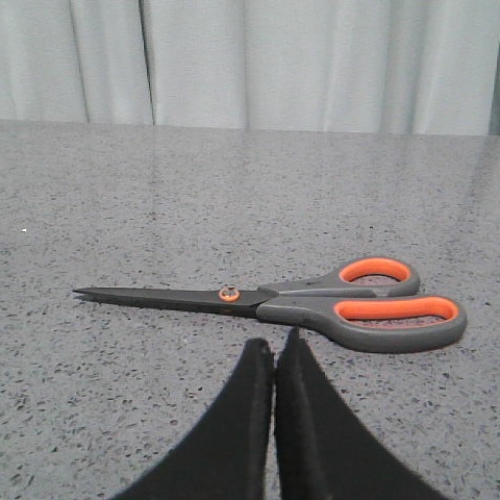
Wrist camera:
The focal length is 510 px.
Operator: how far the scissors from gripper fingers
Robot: 14.2 cm.
